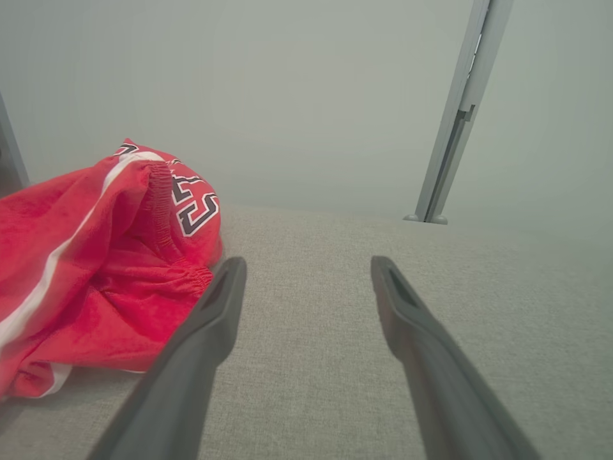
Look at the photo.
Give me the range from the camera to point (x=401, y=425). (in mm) Close to 183 mm.
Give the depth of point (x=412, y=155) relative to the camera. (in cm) Approximately 71.1 cm.
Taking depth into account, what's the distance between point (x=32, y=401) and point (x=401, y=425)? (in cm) Straight line: 22.8 cm.
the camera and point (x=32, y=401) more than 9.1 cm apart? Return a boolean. true
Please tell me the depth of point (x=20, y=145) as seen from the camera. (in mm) Estimated at 735 mm.
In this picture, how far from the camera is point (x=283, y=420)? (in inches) I'd estimate 7.2 in.
